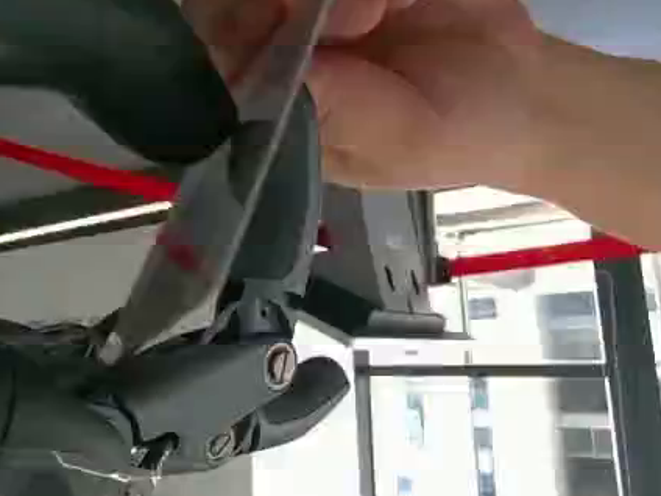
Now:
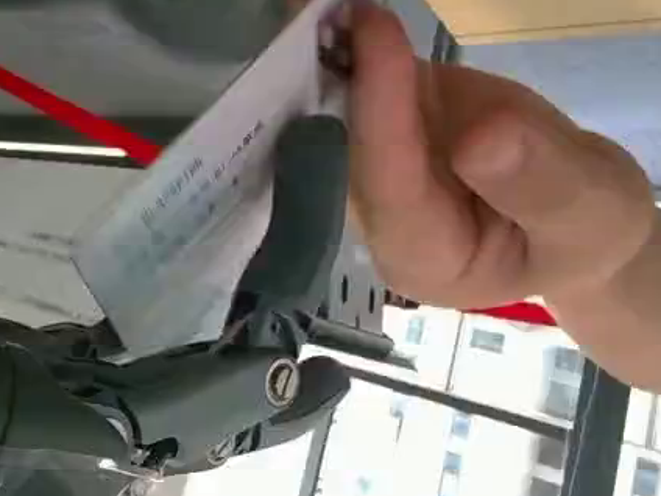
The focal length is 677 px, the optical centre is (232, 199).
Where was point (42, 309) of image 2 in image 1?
hidden
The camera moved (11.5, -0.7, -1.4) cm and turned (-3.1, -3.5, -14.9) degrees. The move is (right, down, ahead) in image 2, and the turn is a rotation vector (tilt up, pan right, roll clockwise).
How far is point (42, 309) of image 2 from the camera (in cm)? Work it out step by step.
Match in image 1: hidden, so can't triangulate
Depth: about 393.0 cm
